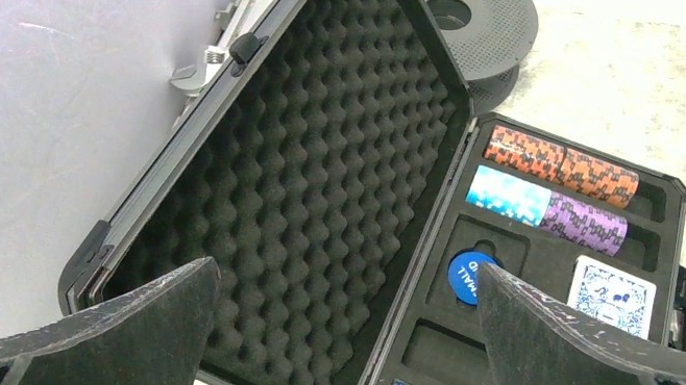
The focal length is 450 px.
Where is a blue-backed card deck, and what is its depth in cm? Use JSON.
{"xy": [612, 293], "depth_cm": 36.7}
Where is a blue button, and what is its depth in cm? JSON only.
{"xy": [464, 264], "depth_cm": 40.1}
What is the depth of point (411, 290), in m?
0.373
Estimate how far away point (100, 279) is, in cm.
20.2
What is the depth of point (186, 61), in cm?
54.9
